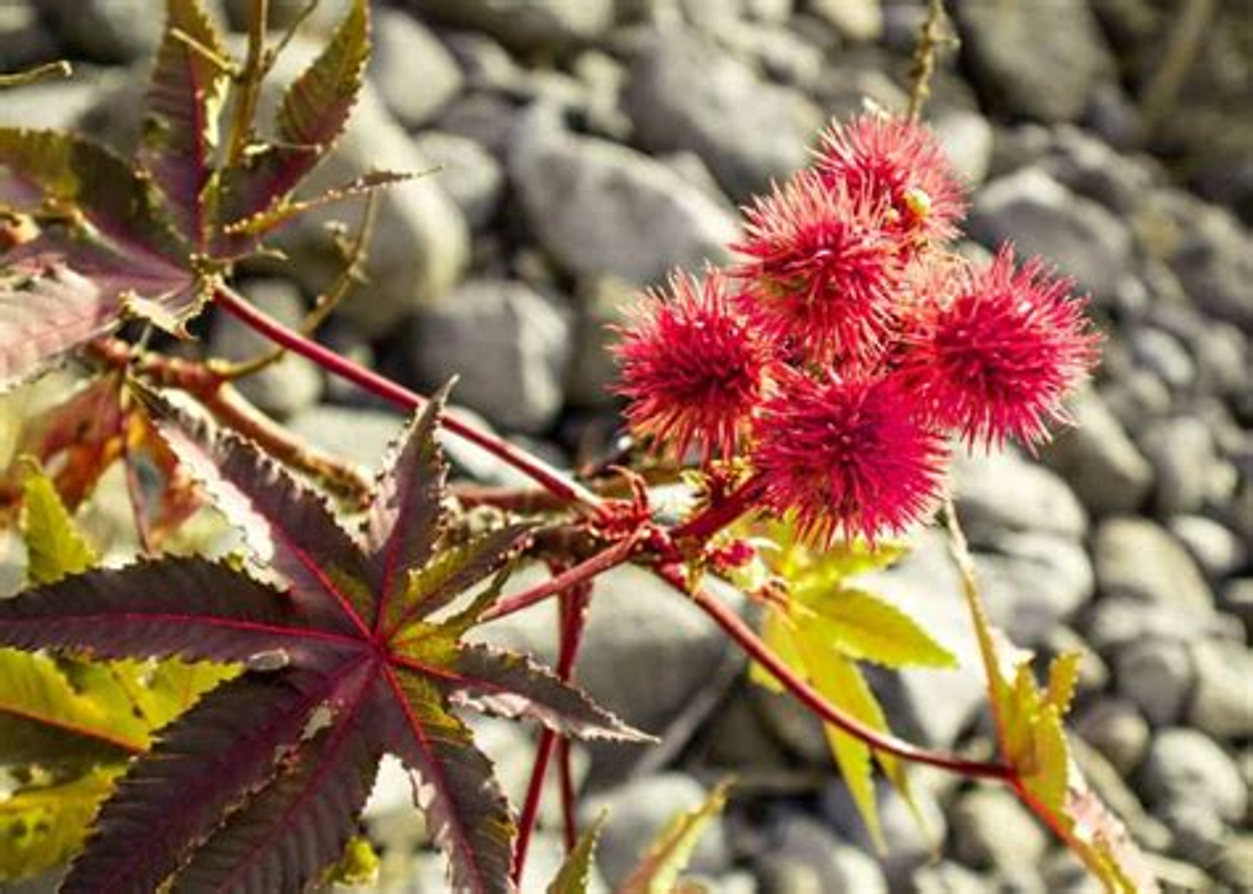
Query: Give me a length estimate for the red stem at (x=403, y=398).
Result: ~78 mm
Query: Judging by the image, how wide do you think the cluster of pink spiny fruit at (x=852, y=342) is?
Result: ~72 mm
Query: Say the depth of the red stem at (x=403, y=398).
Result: ~399 mm
